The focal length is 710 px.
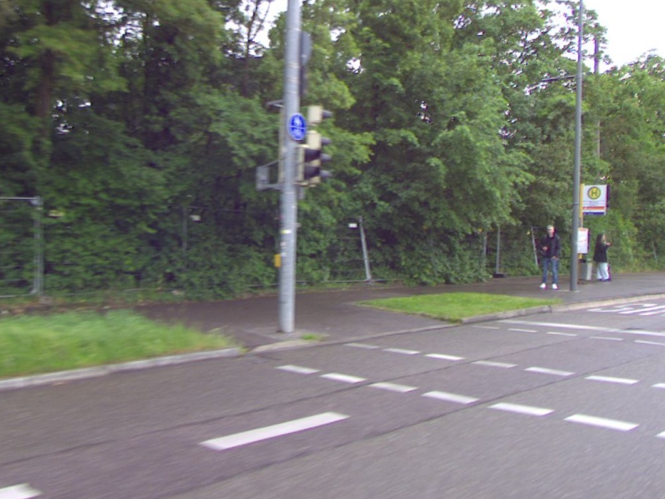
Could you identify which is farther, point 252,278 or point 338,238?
point 338,238

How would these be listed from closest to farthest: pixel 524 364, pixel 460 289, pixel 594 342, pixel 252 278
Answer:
pixel 524 364, pixel 594 342, pixel 252 278, pixel 460 289

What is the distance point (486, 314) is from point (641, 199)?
30.1 m

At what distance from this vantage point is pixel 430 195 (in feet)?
70.3

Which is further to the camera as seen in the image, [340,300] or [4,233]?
[340,300]

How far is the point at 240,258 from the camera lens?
16.9 metres

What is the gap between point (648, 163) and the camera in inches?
1559

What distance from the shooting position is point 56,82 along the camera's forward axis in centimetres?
1262

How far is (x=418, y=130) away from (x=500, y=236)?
8.89 meters

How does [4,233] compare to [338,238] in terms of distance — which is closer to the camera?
[4,233]

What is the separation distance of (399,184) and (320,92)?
17.4 ft

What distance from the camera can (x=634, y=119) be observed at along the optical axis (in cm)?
3980

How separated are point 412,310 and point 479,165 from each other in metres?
7.10

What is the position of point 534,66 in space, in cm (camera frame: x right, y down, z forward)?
(759, -681, 2901)

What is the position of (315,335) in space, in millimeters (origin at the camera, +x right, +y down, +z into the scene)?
(-296, 1308, 11439)

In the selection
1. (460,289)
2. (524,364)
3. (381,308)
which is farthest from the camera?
(460,289)

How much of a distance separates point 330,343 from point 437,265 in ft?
41.8

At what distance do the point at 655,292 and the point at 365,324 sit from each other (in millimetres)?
13411

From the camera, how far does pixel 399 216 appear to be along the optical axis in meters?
21.0

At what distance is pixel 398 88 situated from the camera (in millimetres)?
23253

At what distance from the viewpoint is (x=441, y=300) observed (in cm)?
1682

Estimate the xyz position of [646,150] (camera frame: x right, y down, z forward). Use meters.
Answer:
(15.63, -4.88, 39.38)

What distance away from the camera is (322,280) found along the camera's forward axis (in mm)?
19233
